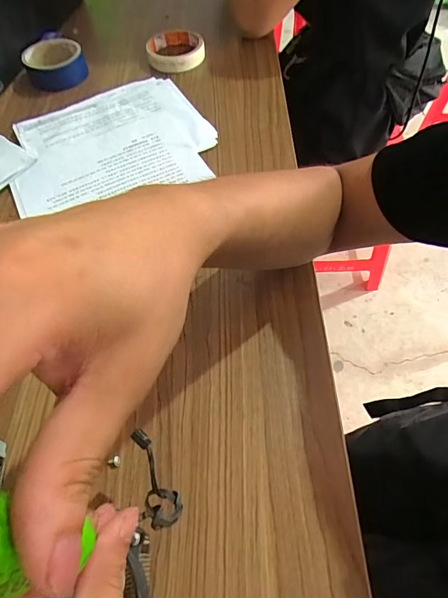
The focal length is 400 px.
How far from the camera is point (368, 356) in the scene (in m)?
1.116

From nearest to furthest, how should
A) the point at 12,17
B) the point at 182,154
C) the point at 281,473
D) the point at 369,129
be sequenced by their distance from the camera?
1. the point at 281,473
2. the point at 182,154
3. the point at 12,17
4. the point at 369,129

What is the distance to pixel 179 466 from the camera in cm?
30.8

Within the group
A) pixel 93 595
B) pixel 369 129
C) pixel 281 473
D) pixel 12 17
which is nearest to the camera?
pixel 93 595

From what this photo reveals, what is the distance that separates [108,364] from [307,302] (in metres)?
0.283

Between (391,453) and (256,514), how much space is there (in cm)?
21.5

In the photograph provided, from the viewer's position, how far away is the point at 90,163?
1.589 ft

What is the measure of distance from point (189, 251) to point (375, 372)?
104.5cm

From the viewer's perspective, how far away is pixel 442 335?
3.723ft

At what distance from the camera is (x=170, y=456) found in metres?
0.313

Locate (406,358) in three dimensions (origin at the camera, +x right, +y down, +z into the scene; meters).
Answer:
(0.501, 0.163, 1.108)

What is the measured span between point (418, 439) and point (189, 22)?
2.433 ft

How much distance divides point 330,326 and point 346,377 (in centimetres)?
15.6

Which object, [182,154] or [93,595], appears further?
[182,154]

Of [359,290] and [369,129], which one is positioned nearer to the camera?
[369,129]

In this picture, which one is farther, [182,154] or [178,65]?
[178,65]

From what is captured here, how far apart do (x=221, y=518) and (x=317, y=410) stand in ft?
0.355

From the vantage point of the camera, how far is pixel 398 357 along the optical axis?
3.647ft

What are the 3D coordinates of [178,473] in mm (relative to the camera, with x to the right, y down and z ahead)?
(-34, 132, 305)

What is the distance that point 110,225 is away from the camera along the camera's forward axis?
13.3 centimetres

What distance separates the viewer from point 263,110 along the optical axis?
0.540 meters

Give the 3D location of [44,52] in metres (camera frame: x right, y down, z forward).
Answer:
(-0.260, -0.358, 0.586)

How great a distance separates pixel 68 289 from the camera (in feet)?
0.350
